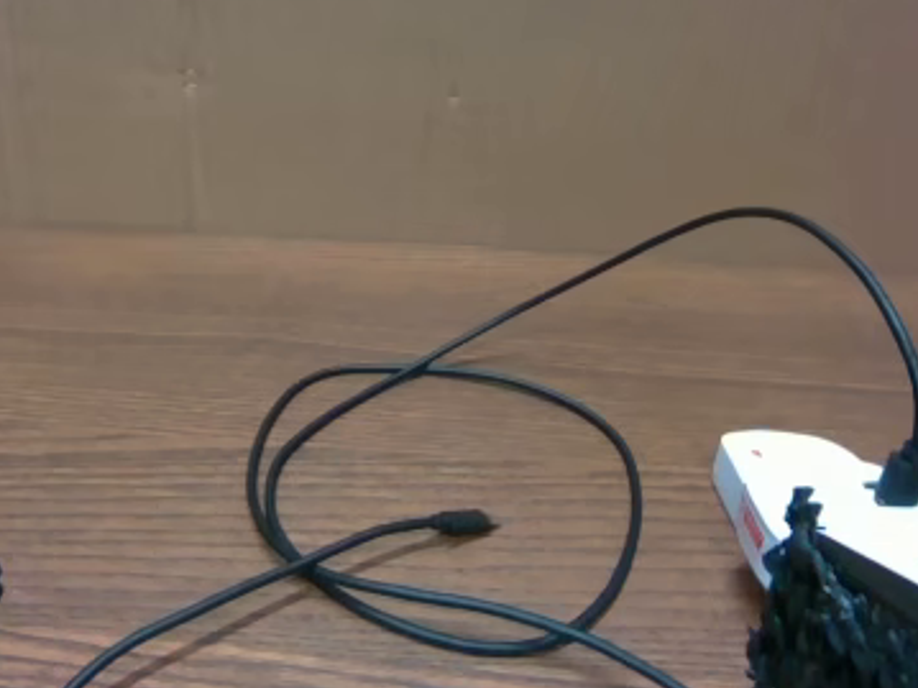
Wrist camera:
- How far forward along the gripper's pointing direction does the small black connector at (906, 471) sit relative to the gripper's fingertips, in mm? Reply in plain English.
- Measured along the approach axis, the fingertips are short of the small black connector at (906, 471) by 163 millimeters.
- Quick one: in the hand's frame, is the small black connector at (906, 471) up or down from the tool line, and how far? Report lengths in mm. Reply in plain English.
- In the end effector's frame, the vertical correction needed to align with the small black connector at (906, 471) is 115 millimeters down.
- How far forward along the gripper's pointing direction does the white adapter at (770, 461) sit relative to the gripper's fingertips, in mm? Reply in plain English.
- Measured along the approach axis, the fingertips are short of the white adapter at (770, 461) by 221 millimeters.
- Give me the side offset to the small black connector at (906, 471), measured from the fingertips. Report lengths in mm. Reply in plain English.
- The horizontal offset in the image from the tool tip to the small black connector at (906, 471) is 186 millimeters right.
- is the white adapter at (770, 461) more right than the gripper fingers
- yep
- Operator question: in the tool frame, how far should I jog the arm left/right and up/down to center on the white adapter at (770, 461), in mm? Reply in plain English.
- The alignment correction needed for the white adapter at (770, 461) in the tool frame is 171 millimeters right and 155 millimeters down.
